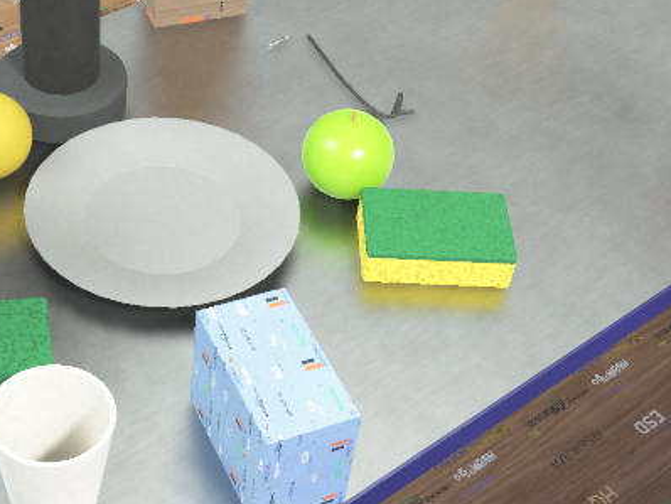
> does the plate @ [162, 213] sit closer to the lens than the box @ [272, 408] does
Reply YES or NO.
NO
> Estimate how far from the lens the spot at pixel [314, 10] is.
126.5 centimetres
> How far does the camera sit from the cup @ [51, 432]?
86.6 centimetres
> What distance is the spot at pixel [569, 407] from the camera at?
190.3 centimetres
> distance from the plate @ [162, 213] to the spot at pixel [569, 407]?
98.5 centimetres
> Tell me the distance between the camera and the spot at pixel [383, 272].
102.4 centimetres
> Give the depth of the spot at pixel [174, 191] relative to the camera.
107.1 centimetres
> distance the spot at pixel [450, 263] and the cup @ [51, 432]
31.8 centimetres
